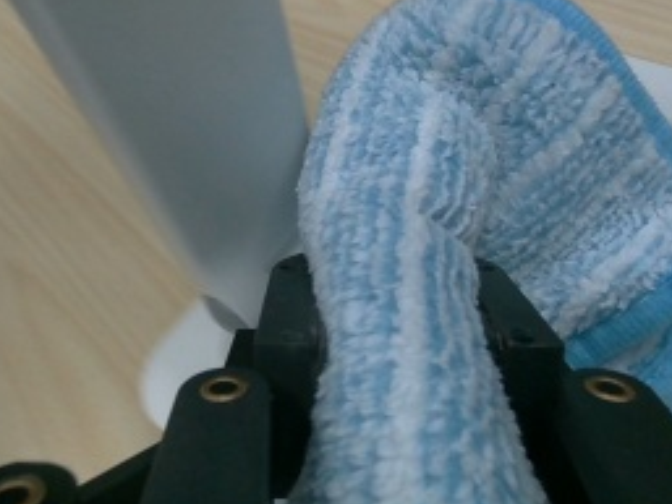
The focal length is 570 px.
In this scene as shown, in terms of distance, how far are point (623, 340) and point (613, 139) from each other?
0.129 ft

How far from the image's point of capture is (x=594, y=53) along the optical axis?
0.100 m

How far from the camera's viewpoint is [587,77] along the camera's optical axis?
0.100 meters

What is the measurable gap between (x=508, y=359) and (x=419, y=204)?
27 mm

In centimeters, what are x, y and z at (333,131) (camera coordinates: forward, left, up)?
(9.7, 0.0, 2.0)

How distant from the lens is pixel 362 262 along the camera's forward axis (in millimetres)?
81

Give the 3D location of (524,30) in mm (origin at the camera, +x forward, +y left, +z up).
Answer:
(99, -32, 38)

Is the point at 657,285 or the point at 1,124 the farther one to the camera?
the point at 1,124

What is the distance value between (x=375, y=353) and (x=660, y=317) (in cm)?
6.9

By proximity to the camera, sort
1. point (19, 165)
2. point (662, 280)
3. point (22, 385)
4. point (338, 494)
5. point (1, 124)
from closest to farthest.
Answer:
point (338, 494) < point (662, 280) < point (22, 385) < point (19, 165) < point (1, 124)

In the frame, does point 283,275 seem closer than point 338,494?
No

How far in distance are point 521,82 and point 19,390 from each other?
16.5 cm

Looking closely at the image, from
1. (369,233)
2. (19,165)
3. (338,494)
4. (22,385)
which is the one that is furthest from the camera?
(19,165)

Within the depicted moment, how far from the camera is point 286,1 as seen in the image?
0.937ft

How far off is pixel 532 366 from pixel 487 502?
22 millimetres

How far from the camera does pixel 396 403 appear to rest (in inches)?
2.57

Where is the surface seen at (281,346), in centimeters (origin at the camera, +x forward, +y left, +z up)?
(7.4, 0.7, -1.2)

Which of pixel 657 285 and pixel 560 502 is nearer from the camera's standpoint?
pixel 560 502

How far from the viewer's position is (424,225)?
0.284 feet

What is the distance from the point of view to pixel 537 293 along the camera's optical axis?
11.3 centimetres

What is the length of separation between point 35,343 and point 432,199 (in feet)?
0.497

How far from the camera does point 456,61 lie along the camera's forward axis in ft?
0.326

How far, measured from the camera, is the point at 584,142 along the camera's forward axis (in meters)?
0.104
